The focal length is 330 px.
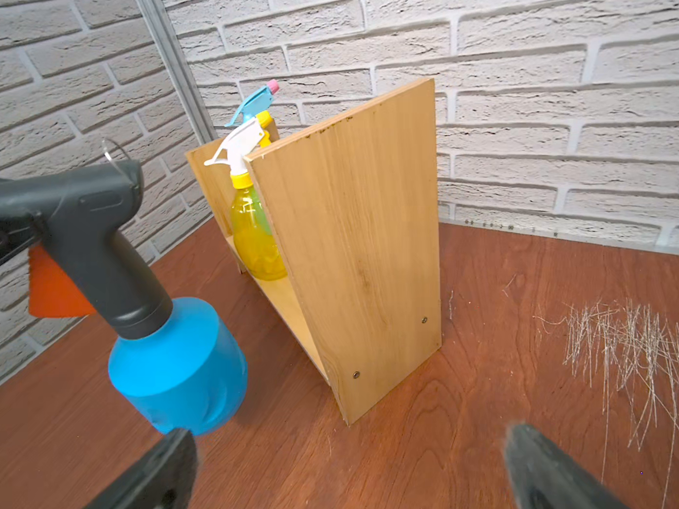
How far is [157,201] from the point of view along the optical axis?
2.574 ft

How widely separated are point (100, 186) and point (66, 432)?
0.428 metres

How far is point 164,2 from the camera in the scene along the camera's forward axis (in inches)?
27.49

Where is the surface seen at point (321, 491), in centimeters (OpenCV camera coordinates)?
(-1.7, 22.3, 32.7)

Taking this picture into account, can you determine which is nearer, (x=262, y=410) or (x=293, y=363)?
(x=262, y=410)

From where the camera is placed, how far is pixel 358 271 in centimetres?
27.6

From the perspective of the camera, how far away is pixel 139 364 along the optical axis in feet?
0.876

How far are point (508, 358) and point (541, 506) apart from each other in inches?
13.58

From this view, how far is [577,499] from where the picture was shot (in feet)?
0.215

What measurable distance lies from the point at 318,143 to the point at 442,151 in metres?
0.427

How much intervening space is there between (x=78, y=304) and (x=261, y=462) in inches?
9.54

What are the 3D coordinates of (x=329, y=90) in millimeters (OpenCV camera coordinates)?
(-17, -288, 623)

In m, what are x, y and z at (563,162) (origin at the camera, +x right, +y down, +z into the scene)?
(0.342, -0.131, 0.485)

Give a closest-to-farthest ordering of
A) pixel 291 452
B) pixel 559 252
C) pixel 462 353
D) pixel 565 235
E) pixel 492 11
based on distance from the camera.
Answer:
pixel 291 452 → pixel 462 353 → pixel 492 11 → pixel 559 252 → pixel 565 235

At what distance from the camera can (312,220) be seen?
23.1cm

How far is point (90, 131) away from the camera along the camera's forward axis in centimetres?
65.5

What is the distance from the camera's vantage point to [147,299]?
0.820 ft

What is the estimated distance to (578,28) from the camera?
15.53 inches

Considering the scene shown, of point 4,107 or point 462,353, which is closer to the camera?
point 462,353

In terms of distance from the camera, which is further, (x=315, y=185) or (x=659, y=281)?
(x=659, y=281)

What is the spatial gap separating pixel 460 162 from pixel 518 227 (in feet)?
0.506

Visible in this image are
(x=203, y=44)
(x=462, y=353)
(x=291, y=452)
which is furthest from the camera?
(x=203, y=44)

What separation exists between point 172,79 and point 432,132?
2.405 ft
